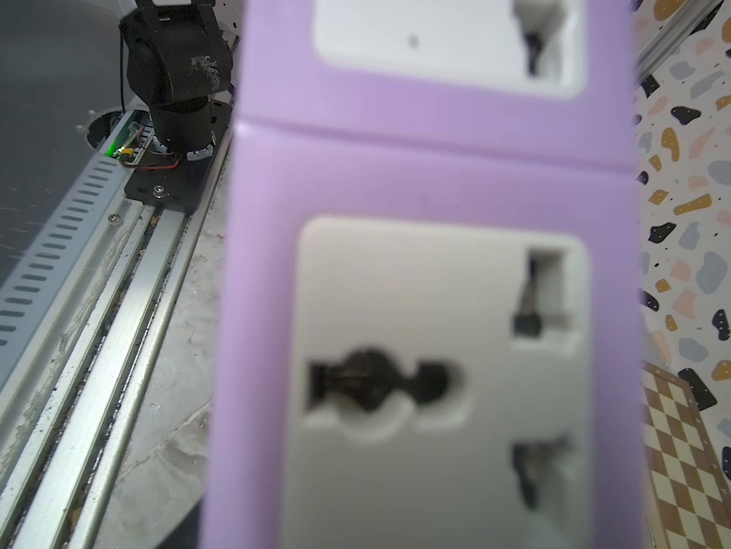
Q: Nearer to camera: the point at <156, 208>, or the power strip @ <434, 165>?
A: Weighing the point at <156, 208> against the power strip @ <434, 165> for camera distance, the nearer is the power strip @ <434, 165>.
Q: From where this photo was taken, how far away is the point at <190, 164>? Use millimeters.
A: From the lens, the point at <190, 164> is about 380 mm away.
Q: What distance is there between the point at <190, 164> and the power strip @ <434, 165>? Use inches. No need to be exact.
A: distance from the point at <190, 164> to the power strip @ <434, 165> is roughly 16 in
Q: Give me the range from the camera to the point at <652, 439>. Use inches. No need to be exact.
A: The distance from the camera to the point at <652, 439> is 15 in.
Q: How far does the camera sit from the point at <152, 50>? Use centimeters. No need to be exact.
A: The camera is separated from the point at <152, 50> by 28 cm.
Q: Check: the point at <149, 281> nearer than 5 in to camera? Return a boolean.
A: False
